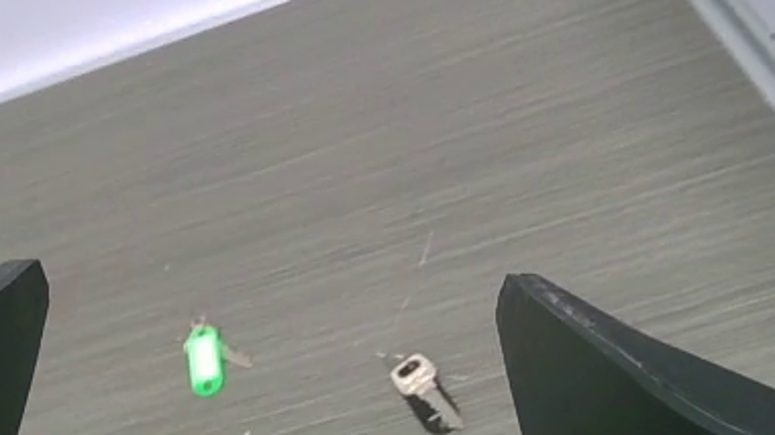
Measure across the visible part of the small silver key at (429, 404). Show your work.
Physical size ≈ 4.8 cm
Endpoints: (404, 358), (445, 431)
Size in the image = sqrt((445 - 404)^2 + (431 - 358)^2) = 84 px
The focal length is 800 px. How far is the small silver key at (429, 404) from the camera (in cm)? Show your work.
Distance = focal length * physical size / size in the image = 800 * 4.8 / 84 = 45.7 cm
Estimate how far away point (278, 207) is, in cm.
58.3
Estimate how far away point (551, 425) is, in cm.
12.1
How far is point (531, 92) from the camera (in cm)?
57.4
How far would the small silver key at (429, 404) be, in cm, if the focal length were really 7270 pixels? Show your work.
Distance = focal length * physical size / size in the image = 7270 * 4.8 / 84 = 415.4 cm
